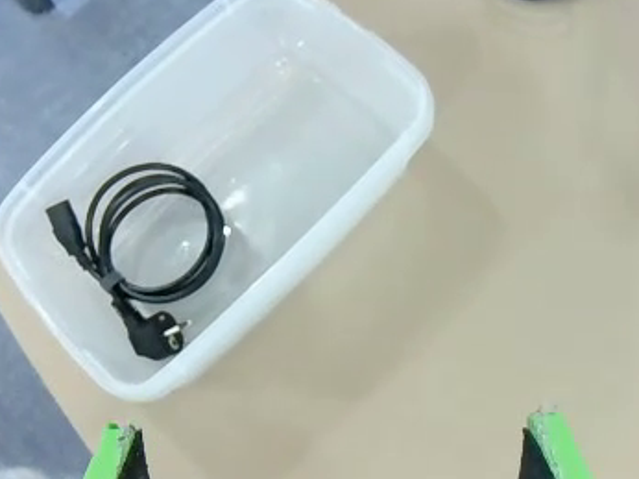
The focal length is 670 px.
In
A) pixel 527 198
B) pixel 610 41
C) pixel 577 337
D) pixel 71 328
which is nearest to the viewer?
pixel 71 328

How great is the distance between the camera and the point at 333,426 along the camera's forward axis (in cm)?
53.5

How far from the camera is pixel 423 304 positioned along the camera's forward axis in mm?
557

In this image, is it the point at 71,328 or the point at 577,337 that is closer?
the point at 71,328

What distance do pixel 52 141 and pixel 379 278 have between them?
1.429 m

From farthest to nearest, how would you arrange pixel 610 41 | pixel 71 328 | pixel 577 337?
1. pixel 610 41
2. pixel 577 337
3. pixel 71 328

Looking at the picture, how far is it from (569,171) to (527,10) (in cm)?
18.1

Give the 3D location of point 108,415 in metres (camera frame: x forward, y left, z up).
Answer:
(0.559, 0.188, -0.154)

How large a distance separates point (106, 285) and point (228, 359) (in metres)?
0.121

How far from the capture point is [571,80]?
60.5cm

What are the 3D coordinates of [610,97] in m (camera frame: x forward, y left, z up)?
(0.594, -0.279, 0.139)

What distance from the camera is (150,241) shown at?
59.5cm

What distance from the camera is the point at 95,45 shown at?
1807mm

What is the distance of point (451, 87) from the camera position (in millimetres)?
616

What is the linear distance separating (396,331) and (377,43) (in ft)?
0.770

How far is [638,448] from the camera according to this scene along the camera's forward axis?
497mm

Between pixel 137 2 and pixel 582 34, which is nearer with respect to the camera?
pixel 582 34

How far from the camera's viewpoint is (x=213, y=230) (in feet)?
1.831

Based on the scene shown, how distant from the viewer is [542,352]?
0.533 metres

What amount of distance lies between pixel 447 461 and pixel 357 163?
267 millimetres

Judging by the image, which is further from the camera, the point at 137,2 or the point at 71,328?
the point at 137,2

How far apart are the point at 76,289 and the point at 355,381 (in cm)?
25.2

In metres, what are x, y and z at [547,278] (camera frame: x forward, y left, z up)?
(0.551, -0.195, -0.032)
